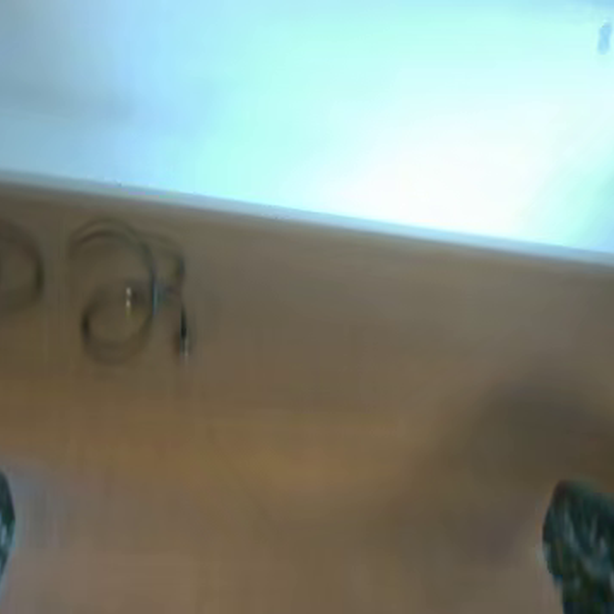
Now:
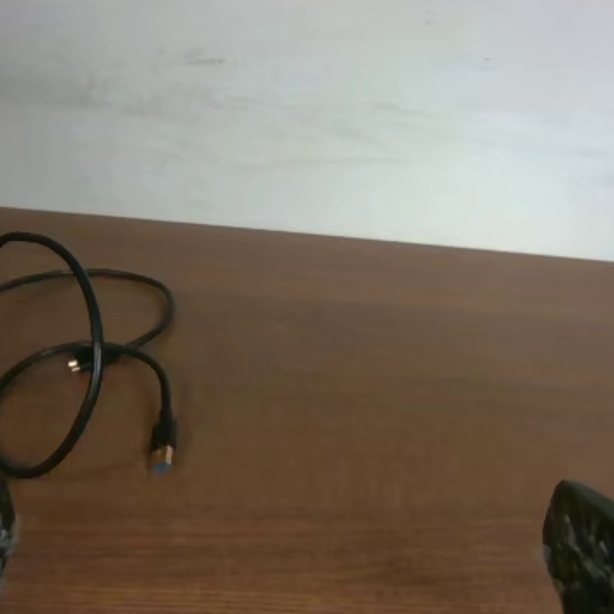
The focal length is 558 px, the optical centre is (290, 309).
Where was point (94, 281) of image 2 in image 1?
[132, 246]
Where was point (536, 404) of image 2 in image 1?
[400, 338]
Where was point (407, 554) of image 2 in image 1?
[306, 406]
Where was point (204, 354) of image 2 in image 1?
[203, 298]
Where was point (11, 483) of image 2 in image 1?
[97, 364]
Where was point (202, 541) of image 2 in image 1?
[203, 393]
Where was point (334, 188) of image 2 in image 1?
[295, 185]
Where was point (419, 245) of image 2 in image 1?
[355, 227]
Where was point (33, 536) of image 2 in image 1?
[119, 386]
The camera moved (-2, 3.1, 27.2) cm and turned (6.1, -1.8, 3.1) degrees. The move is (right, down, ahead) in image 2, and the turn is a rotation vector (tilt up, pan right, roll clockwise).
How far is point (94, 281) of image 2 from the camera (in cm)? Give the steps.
Match in image 1: (132, 246)
Lens distortion: small
Corrected for the turn = (132, 246) rotated by (-6.1, 1.8, -3.1) degrees = (150, 314)
Parallax in x = 150 − 94 = 56 px
Pixels from centre = 150 − 290 = -140 px
Depth = (focal length × move right − pixels from centre × move ahead) / parallax = (558 × (-2) − (-140) × 27.2) / 56 = (-1116 − (-3808)) / 56 = 2692 / 56 = 48.1 cm
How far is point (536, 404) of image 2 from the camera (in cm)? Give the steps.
Match in image 1: (400, 338)
Lens distortion: small
Corrected for the turn = (400, 338) rotated by (-6.1, 1.8, -3.1) degrees = (423, 392)
Parallax in x = 423 − 536 = -113 px
Pixels from centre = 423 − 290 = 133 px
Depth = (focal length × move right − pixels from centre × move ahead) / parallax = (558 × (-2) − 133 × 27.2) / (-113) = (-1116 − 3617.6) / (-113) = -4733.6 / (-113) = 41.9 cm
